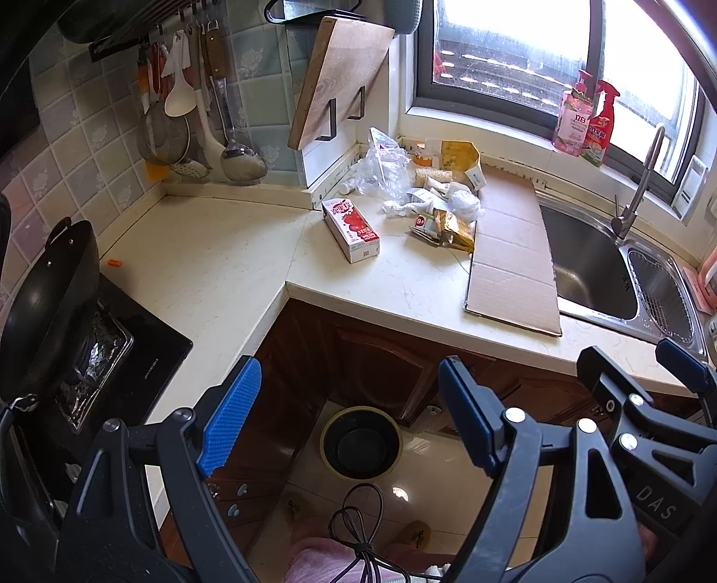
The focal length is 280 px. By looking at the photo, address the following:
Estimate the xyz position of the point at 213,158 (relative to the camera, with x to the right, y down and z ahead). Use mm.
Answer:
(-313, -291, 521)

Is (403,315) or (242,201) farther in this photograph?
(242,201)

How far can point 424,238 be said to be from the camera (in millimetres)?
474

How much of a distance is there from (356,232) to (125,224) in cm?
68.5

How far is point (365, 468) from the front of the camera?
32.32 inches

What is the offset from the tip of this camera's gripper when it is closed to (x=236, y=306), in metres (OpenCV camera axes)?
(-0.171, -0.007, 0.255)

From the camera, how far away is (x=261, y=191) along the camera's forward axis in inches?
21.90

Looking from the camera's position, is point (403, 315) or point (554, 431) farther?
point (403, 315)

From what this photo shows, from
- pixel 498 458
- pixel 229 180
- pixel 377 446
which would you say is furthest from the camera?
pixel 377 446

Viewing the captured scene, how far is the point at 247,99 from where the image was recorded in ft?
1.375

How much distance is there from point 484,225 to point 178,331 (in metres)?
0.577

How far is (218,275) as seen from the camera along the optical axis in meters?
0.425

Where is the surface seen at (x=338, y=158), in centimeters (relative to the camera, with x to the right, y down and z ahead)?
(-3.3, -31.1, 61.5)

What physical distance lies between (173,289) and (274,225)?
0.228 meters

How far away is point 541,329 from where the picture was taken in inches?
13.34

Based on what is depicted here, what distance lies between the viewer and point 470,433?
0.270 ft

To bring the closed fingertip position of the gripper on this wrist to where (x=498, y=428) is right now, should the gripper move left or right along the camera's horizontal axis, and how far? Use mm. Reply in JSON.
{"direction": "right", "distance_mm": 47}

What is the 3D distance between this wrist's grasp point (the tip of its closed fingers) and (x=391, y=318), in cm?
25.4

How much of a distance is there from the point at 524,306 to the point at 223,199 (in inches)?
26.64

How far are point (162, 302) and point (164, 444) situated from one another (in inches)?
16.70

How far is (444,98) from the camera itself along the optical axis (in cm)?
74.4

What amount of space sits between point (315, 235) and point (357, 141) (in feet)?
1.212

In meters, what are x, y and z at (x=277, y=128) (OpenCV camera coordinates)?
(-0.142, -0.300, 0.450)

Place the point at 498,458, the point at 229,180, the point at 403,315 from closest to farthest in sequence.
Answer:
the point at 498,458 < the point at 403,315 < the point at 229,180

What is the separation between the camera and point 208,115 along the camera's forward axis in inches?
17.60

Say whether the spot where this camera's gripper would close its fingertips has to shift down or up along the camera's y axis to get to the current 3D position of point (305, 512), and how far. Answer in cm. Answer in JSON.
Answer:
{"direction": "down", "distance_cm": 82.4}
